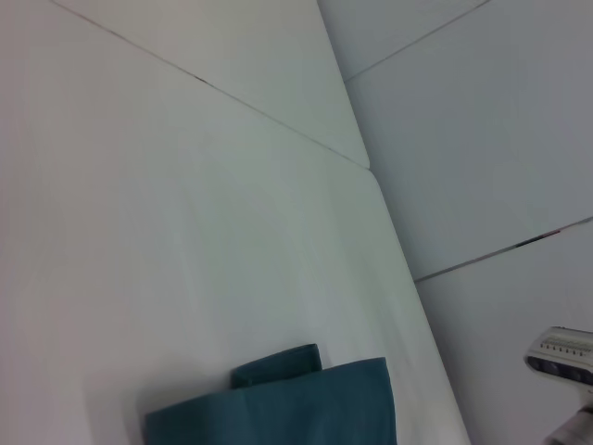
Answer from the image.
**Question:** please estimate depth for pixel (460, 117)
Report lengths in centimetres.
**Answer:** From where the picture was taken, pixel (460, 117) is about 92.5 cm away.

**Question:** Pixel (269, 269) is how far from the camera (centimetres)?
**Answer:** Looking through the camera, pixel (269, 269) is about 53.1 cm away.

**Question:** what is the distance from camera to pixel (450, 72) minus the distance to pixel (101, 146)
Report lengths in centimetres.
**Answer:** Along the viewing axis, pixel (450, 72) lies beyond pixel (101, 146) by 54.2 cm.

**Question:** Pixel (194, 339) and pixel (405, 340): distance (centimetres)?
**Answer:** distance from pixel (194, 339) to pixel (405, 340) is roughly 44.8 cm

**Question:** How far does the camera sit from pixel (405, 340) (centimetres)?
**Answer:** Pixel (405, 340) has a depth from the camera of 78.0 cm.

